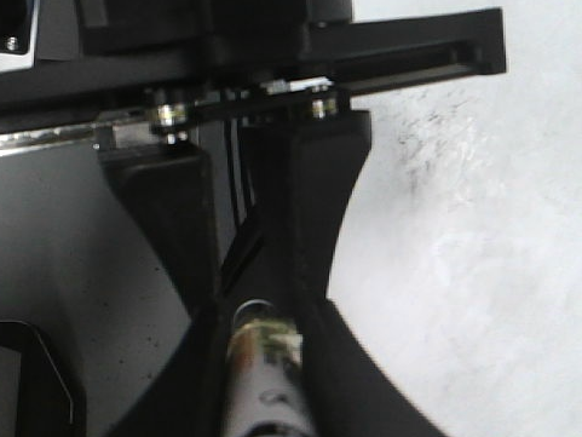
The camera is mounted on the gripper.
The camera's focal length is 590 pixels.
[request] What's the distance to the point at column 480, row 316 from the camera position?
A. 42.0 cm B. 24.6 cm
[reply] B
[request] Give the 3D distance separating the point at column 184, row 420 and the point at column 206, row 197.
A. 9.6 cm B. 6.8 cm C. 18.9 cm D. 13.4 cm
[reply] B
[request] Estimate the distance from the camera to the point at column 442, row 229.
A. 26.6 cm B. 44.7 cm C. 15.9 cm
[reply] A
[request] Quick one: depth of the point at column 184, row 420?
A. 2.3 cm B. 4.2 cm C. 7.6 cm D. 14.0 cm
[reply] C
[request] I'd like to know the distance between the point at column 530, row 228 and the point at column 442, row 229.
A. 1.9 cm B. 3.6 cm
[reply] B
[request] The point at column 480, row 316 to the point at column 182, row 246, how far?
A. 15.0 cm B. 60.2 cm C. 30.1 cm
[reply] A
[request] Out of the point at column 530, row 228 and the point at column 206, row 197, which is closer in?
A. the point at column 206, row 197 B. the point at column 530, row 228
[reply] A
